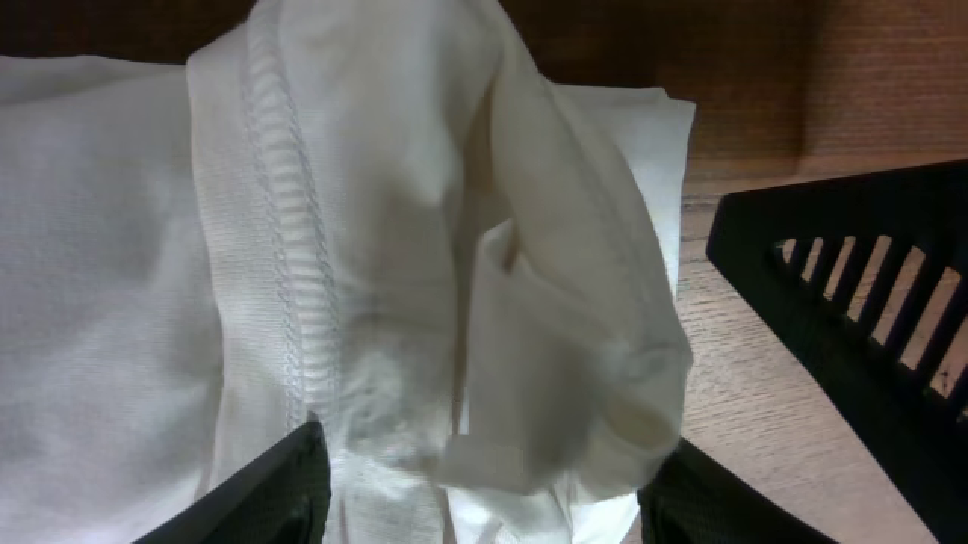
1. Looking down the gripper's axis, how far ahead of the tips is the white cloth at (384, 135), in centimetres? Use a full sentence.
The axial distance from the jaws to the white cloth at (384, 135) is 3.0cm.
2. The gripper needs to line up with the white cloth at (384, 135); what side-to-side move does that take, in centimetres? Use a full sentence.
To be in line with the white cloth at (384, 135), the fingertips should slide 2.0cm left.
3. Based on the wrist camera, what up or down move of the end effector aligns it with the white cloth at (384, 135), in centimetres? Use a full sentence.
In the end effector frame, the vertical misalignment between the approach axis and the white cloth at (384, 135) is 5.4cm up.
